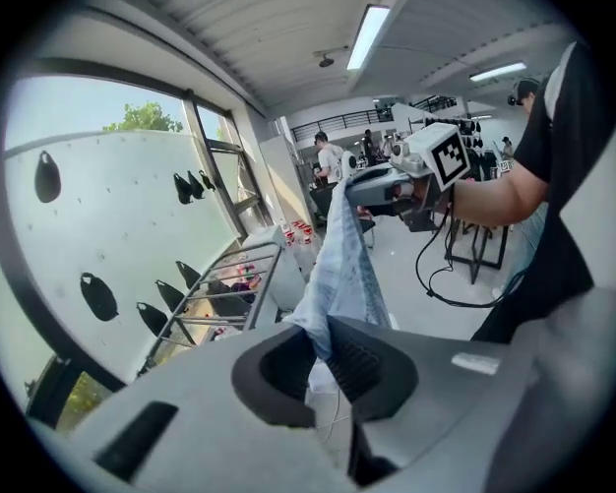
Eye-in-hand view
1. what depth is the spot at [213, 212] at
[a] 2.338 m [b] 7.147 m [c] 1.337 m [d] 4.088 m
[c] 1.337 m
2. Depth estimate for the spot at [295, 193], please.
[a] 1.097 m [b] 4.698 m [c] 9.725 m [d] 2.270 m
[d] 2.270 m
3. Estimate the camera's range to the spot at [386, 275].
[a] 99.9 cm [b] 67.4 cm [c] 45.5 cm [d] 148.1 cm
[d] 148.1 cm
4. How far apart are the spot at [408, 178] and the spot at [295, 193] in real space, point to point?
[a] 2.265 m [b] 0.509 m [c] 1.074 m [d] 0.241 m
[a] 2.265 m
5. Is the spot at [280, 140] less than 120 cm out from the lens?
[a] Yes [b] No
[b] No
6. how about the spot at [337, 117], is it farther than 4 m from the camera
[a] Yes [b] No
[a] Yes
